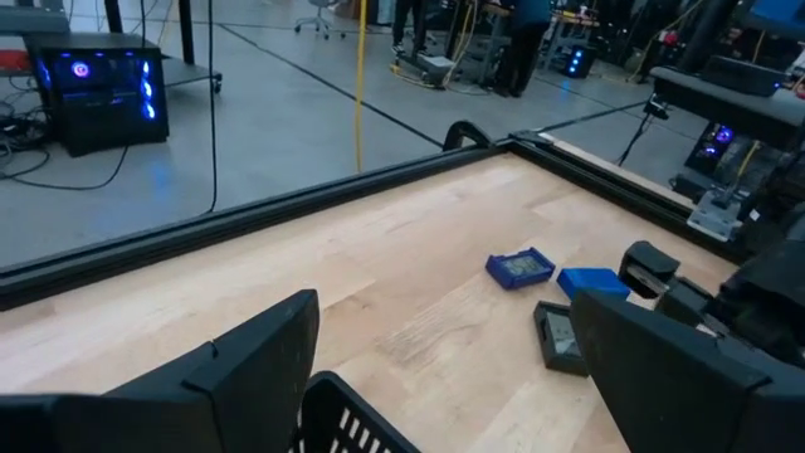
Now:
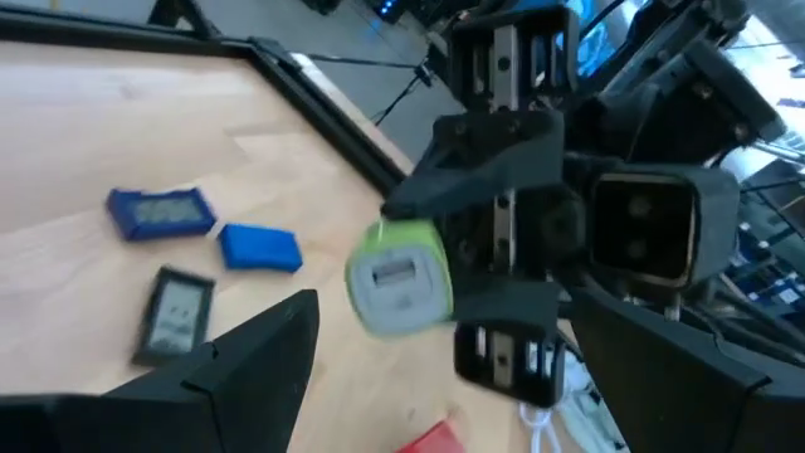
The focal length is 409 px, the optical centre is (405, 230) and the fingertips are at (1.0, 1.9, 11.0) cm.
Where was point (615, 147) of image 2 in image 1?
out of view
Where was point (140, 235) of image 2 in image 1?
[516, 284]
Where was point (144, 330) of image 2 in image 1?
[546, 345]
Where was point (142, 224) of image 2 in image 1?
[515, 276]
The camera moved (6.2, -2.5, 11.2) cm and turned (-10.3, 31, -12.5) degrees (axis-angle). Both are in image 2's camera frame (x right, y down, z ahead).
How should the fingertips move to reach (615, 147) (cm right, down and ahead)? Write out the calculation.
Same point in image 1: out of view, so can't triangulate
Depth by eye: about 21.7 cm
Right of the camera = (x - centre x) * depth / focal length = (615 - 405) * 21.7 / 409 = 11.1 cm
Down from the camera = (y - centre y) * depth / focal length = (147 - 230) * 21.7 / 409 = -4.4 cm
From the fingertips = (right, down, depth) - fingertips = (11.1, -4.4, 21.7) - (1.0, 1.9, 11.0) = (10.1, -6.3, 10.7) cm
Would the fingertips close on that exact spot? no
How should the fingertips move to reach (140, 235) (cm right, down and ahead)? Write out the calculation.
Same point in image 1: (516, 284)
Lens distortion: small
Without the rotation = (516, 284) rotated by (10.3, -31, 12.5) degrees = (284, 207)
Parallax in x = 284 - 140 = 144 px
Pixels from centre = 284 - 405 = -121 px
Depth = (focal length * move right - pixels from centre * move ahead) / parallax = (409 * 6.2 - (-121) * 11.2) / 144 = (2535.8 - (-1355.2)) / 144 = 3891 / 144 = 27.0 cm
Right of the camera: about -17.7 cm
Down from the camera: about 0.3 cm
From the fingertips = (right, down, depth) - fingertips = (-17.7, 0.3, 27.0) - (1.0, 1.9, 11.0) = (-18.7, -1.6, 16.0) cm
Would the fingertips close on that exact spot? no
